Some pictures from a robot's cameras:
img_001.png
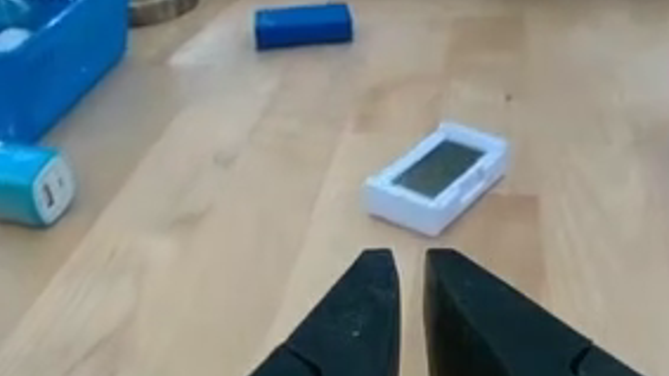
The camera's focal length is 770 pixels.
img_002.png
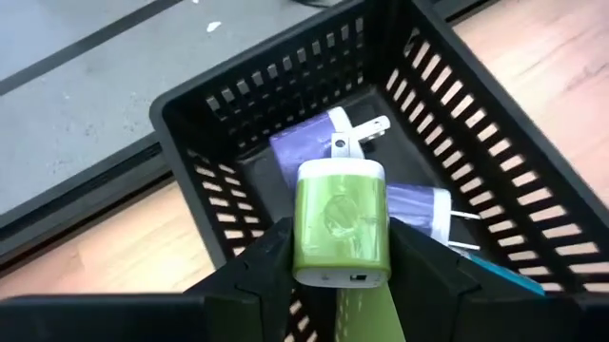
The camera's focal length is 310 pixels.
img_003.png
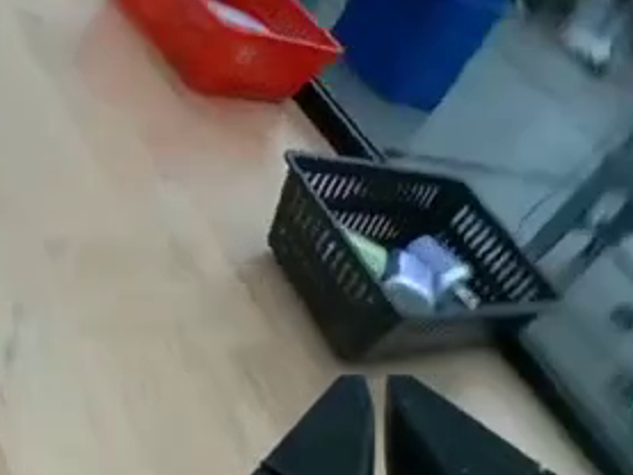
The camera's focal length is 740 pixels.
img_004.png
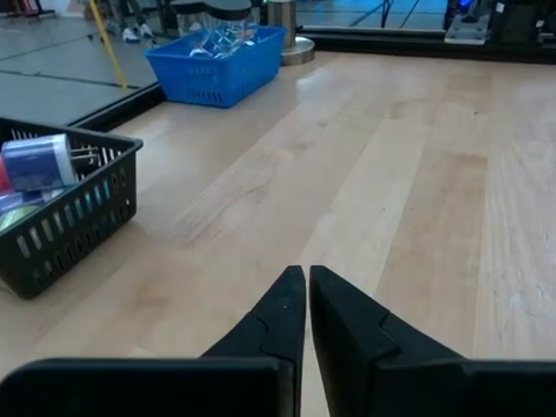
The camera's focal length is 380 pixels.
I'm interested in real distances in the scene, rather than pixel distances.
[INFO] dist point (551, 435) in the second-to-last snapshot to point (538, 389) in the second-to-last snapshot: 3 cm
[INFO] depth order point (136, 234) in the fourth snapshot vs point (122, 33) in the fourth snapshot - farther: point (122, 33) in the fourth snapshot
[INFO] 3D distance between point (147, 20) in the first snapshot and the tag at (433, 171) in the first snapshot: 29 cm
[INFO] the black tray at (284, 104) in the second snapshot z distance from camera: 14 cm
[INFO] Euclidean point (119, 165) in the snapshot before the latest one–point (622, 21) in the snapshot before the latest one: 432 cm
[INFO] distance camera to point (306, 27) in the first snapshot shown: 47 cm
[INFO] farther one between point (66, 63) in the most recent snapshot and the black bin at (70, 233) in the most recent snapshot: point (66, 63) in the most recent snapshot
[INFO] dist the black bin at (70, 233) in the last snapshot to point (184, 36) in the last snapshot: 32 cm
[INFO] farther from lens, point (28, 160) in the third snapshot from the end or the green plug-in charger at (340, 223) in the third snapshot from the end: point (28, 160) in the third snapshot from the end
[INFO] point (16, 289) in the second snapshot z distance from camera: 15 cm
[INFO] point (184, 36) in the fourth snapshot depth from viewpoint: 44 cm
